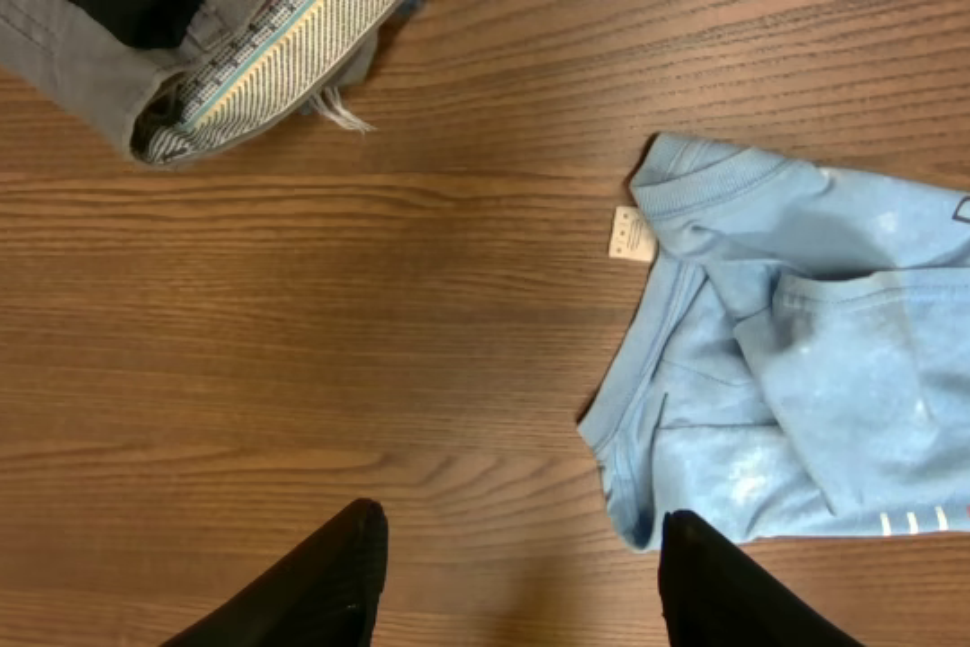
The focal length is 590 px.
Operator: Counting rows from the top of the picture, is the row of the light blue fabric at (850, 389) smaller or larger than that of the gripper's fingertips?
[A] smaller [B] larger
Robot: A
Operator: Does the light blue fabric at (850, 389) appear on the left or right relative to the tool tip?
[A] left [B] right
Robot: B
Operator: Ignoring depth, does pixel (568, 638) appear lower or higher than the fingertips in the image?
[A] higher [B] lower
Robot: B
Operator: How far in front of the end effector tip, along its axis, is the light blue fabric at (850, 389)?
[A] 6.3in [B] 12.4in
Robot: A
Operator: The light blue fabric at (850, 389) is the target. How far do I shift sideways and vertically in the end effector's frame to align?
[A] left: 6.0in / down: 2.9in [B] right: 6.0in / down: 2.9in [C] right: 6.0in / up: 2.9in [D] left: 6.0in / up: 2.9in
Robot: B
